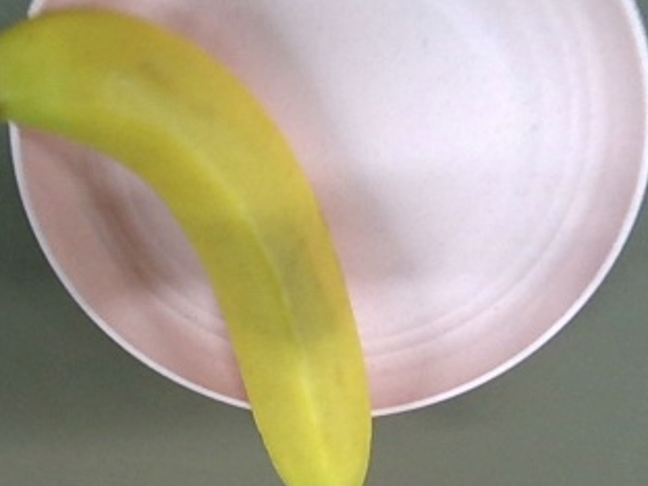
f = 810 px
Q: Can you tell how far the spot at pixel [551, 244] is from the camera in centimeters?
A: Along the camera's viewing axis, the spot at pixel [551, 244] is 27.2 cm out.
Q: How far away does the spot at pixel [219, 275] sit from the point where this was shot in centimeters?
A: The photo places the spot at pixel [219, 275] at a depth of 24.9 cm.
Q: Estimate the true distance between the spot at pixel [69, 420] and the spot at pixel [551, 244]. Measure in centimeters.
A: In the real scene, the spot at pixel [69, 420] and the spot at pixel [551, 244] are separated by 20.6 cm, point to point.
